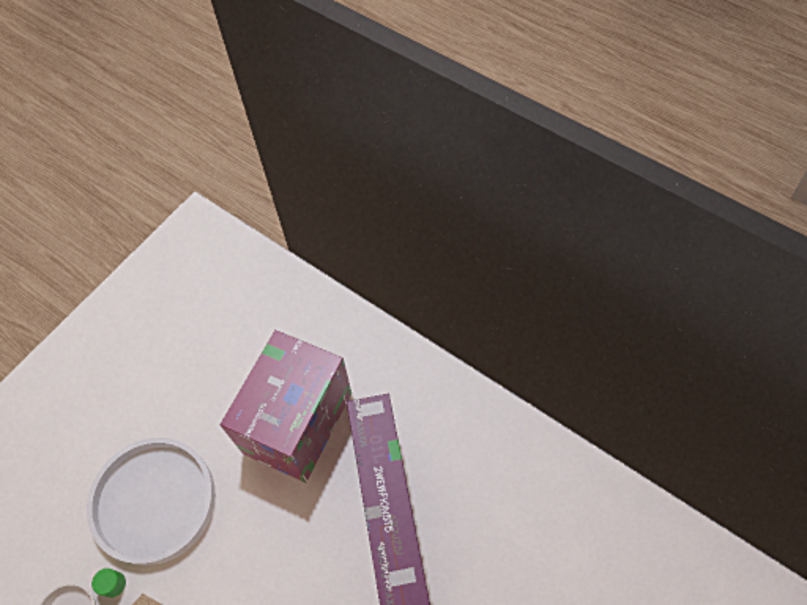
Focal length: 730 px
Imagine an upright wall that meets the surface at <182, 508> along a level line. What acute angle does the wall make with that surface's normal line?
Around 0 degrees
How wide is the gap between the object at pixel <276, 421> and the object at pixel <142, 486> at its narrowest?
Around 3.4 centimeters
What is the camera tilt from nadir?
Around 27 degrees
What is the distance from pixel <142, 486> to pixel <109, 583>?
Around 9.3 centimeters
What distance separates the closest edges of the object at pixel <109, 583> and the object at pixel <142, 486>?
Around 0.9 centimeters
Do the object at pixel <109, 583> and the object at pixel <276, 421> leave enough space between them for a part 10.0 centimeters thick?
Yes
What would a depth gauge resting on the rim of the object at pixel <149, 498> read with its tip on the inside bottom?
Around 1.4 centimeters
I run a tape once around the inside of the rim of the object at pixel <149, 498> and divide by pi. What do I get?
Around 10.6 centimeters
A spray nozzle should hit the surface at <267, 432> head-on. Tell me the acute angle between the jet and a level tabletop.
Around 90 degrees
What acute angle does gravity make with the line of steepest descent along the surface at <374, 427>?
Around 90 degrees
